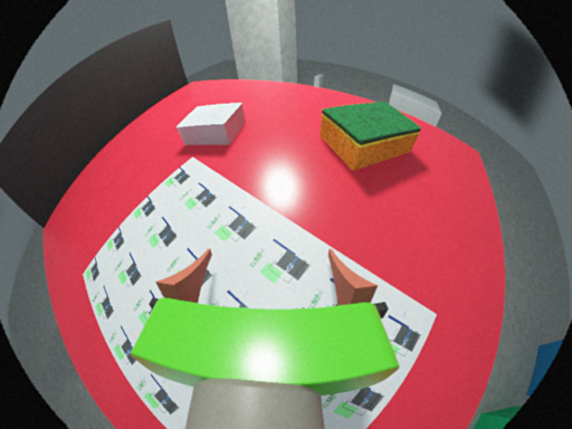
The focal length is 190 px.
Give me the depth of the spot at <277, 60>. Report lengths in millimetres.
About 1007 millimetres.
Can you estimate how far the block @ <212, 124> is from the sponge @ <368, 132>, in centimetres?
About 16.8 centimetres.
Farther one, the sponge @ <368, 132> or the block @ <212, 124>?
The block.
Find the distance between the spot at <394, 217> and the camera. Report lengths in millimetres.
About 150 millimetres.
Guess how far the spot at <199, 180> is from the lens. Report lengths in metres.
About 0.185 metres.
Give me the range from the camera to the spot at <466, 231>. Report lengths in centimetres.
About 13.5 centimetres.
